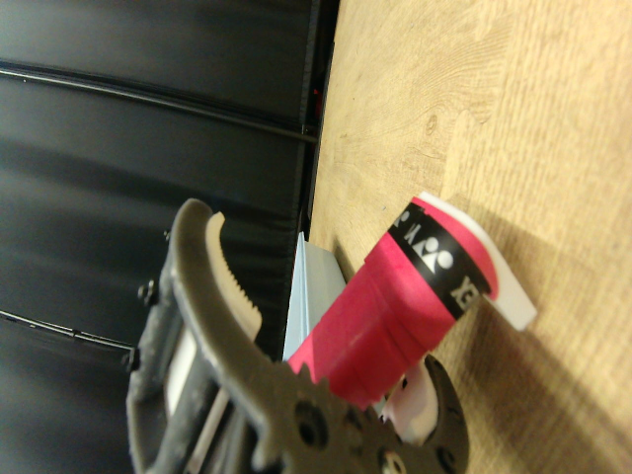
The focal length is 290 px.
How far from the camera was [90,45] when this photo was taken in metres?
0.556

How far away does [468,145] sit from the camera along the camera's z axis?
0.333 ft

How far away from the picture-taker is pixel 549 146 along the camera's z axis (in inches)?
2.73

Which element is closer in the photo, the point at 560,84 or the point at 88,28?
the point at 560,84

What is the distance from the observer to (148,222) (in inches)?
24.36

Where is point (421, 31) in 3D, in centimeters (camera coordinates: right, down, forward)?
(6.8, -10.2, 15.4)

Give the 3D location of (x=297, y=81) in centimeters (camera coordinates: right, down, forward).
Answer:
(0.3, -28.5, 59.1)

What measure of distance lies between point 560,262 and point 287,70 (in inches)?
24.12

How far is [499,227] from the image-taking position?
0.274 ft

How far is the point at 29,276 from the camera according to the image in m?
0.611

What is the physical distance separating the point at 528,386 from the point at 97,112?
2.402ft

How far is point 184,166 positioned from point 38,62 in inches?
13.67

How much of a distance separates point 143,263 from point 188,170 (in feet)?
0.738

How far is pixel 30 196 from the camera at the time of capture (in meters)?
0.600

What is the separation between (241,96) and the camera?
1.935 feet

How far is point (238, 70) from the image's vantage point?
57.9cm

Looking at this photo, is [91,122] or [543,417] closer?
[543,417]

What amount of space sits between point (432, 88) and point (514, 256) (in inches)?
3.58

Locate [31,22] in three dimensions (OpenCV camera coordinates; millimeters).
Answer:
(-525, -394, 548)

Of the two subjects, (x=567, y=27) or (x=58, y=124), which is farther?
(x=58, y=124)

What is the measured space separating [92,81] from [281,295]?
0.594 meters
